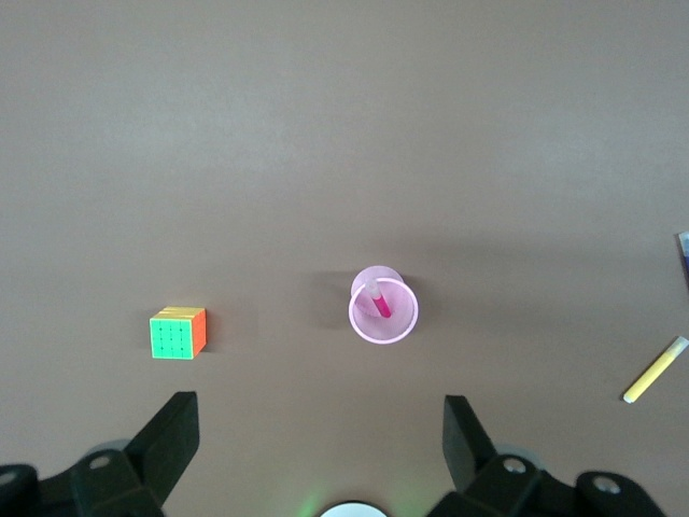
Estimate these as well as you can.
(1) Does the spot at pixel column 620, row 100 fall at a range of less than 36 centimetres from the camera? True or false?
Solution: false
(2) Need the farther of the spot at pixel column 27, row 330 and the spot at pixel column 32, row 478 from the camera.
Solution: The spot at pixel column 27, row 330 is the farther one.
(3) Tell me how far into the scene the spot at pixel column 271, row 333 sits, measured from the camera.
Solution: Maybe 65.3 centimetres.
(4) What's the distance between the spot at pixel column 45, row 39 and the spot at pixel column 424, row 252?
Solution: Somewhere around 61.5 centimetres.
(5) How far does the spot at pixel column 45, row 39 lie from the point of view of this shot?
Solution: I'd say 57.9 centimetres.
(6) Checking: how far is the spot at pixel column 271, row 333 from the spot at pixel column 27, row 330?
Solution: Looks like 38.9 centimetres.
(7) At what distance from the camera does the spot at pixel column 424, row 252 appear?
Solution: The spot at pixel column 424, row 252 sits about 62.7 centimetres away.
